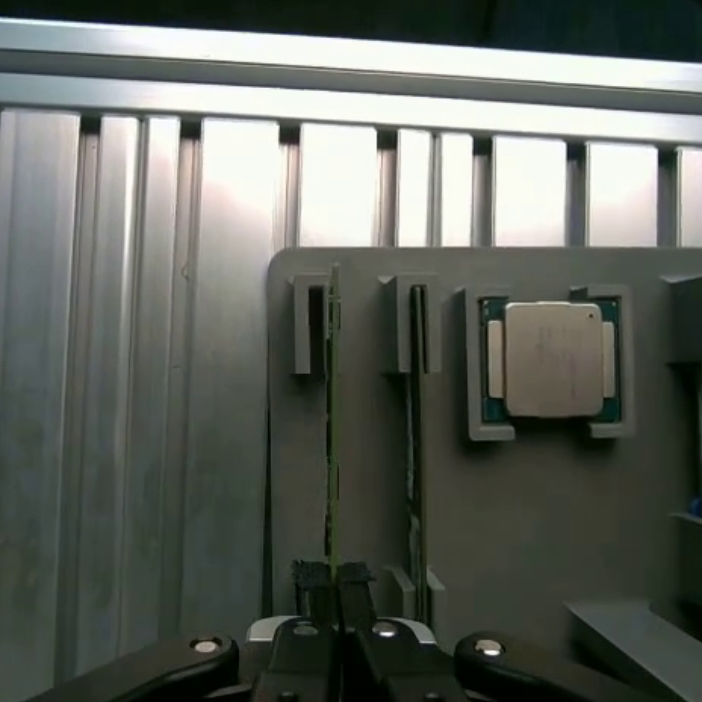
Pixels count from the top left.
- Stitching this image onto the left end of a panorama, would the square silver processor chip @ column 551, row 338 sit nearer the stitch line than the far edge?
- Yes
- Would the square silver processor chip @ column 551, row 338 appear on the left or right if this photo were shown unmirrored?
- Right
